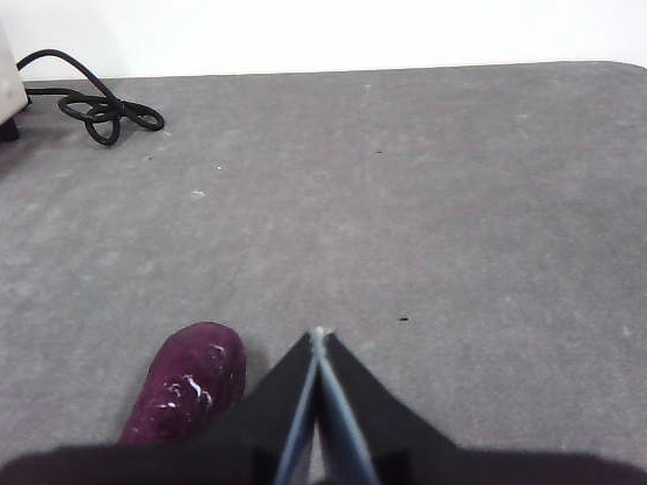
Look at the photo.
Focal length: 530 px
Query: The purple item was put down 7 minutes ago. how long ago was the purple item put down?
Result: It was put down 7 minutes ago.
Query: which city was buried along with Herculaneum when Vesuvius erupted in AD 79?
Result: Pompeii was buried in that eruption.
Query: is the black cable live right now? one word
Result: Unknown
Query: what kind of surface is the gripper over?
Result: It's a flat, mottled grey surface.
Query: Would the purple vegetable near (187, 382) be farther from the viewpoint than the spot at (625, 208)? Answer yes or no.
Result: No.
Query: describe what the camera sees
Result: A dark gripper points over a mostly empty grey surface, with a shiny purple object at lower left and a coiled black cable at the back left.
